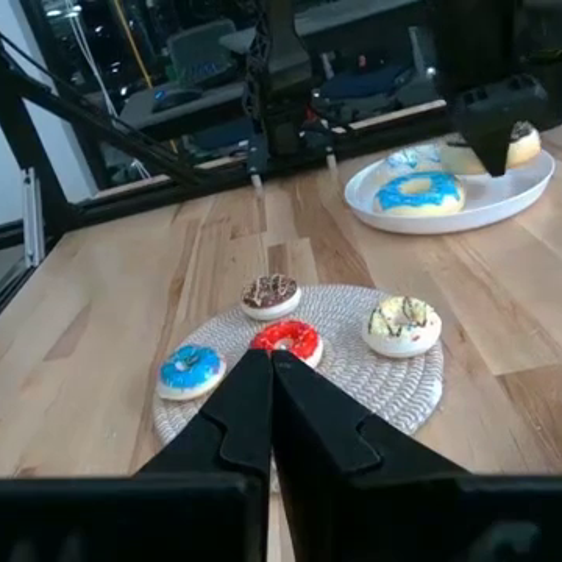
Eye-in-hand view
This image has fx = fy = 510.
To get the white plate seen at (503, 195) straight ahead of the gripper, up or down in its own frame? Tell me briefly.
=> Shift down.
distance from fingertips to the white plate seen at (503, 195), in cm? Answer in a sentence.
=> The Euclidean distance from the gripper fingertips to the white plate seen at (503, 195) is 44.7 centimeters.
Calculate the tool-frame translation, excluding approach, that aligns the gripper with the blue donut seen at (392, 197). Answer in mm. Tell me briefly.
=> You'd move 145 millimeters to the right and 36 millimeters down.
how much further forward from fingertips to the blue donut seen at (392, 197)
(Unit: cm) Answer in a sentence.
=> In the gripper's forward direction, the gap from the tips to the blue donut seen at (392, 197) measures 37.8 centimeters.
